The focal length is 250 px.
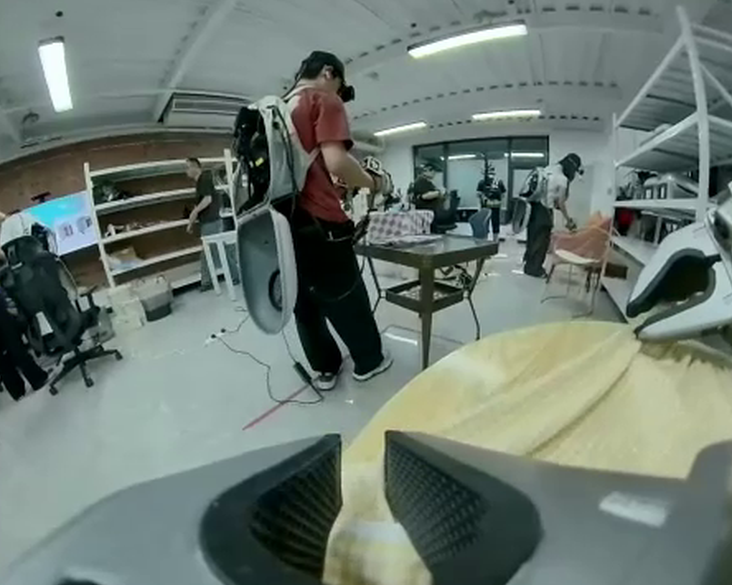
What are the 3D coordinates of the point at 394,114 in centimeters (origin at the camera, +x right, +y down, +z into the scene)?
(65.9, -398.5, 493.3)

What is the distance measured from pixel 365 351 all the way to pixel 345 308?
0.982 ft

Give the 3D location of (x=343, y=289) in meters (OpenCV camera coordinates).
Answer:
(-0.093, -0.015, 1.036)

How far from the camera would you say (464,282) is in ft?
8.924

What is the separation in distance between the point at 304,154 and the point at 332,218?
25.6 cm

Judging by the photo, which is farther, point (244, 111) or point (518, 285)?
point (518, 285)

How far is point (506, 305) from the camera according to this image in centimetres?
231.0

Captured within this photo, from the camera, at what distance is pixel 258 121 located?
75.7 centimetres

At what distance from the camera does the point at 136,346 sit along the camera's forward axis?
179.2 centimetres

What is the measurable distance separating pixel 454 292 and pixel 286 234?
122.5cm

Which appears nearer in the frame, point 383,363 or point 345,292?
point 345,292

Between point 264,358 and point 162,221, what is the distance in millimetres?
3362

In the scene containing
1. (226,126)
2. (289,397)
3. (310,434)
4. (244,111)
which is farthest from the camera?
(226,126)

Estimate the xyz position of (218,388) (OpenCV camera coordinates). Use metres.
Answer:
(-0.908, 0.579, 1.309)

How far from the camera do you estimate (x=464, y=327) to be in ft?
6.348

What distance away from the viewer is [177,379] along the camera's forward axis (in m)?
1.362

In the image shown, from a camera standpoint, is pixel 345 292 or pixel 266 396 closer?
pixel 345 292

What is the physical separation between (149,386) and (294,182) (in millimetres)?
1660

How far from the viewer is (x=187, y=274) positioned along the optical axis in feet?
11.943

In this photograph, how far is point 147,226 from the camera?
2903 mm

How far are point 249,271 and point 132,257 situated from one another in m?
3.436

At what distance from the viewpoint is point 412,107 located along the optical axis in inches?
180.31

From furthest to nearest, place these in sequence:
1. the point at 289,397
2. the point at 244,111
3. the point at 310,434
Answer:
1. the point at 289,397
2. the point at 310,434
3. the point at 244,111
